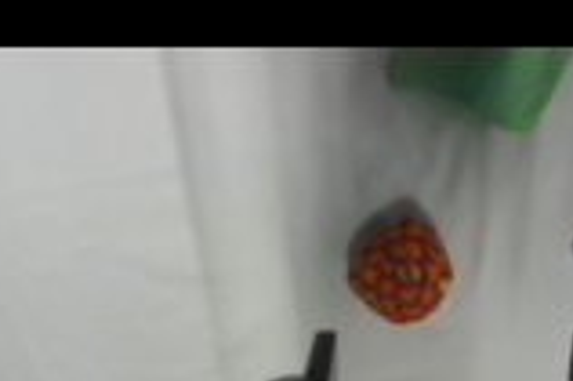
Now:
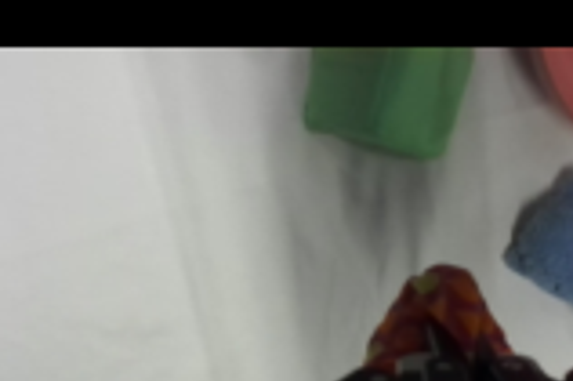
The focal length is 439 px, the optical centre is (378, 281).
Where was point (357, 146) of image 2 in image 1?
[440, 110]
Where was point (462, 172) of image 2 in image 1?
[548, 150]
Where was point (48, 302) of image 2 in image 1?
[100, 238]
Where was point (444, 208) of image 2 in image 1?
[521, 187]
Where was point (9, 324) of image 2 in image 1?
[58, 256]
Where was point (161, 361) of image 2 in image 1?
[207, 309]
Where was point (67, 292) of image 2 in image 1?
[119, 229]
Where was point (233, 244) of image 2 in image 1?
[295, 200]
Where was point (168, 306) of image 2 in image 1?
[220, 256]
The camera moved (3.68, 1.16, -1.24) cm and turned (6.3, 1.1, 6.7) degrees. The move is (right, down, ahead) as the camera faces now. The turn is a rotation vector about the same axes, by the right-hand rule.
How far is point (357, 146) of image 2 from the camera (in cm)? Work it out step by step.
In image 1: (440, 110)
Lens distortion: small
Corrected for the turn = (440, 110) rotated by (-6.3, -1.1, -6.7) degrees = (413, 158)
Shift in x = 413 - 357 = 56 px
Pixels from centre = 413 - 378 = 35 px
Depth = (focal length * move right - pixels from centre * move ahead) / shift = (439 * 3.68 - 35 * (-1.24)) / 56 = (1615.52 - (-43.4)) / 56 = 1658.92 / 56 = 29.6 cm
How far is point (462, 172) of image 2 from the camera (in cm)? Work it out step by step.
In image 1: (548, 150)
Lens distortion: small
Corrected for the turn = (548, 150) rotated by (-6.3, -1.1, -6.7) degrees = (521, 184)
Shift in x = 521 - 462 = 59 px
Pixels from centre = 521 - 378 = 143 px
Depth = (focal length * move right - pixels from centre * move ahead) / shift = (439 * 3.68 - 143 * (-1.24)) / 59 = (1615.52 - (-177.32)) / 59 = 1792.84 / 59 = 30.4 cm
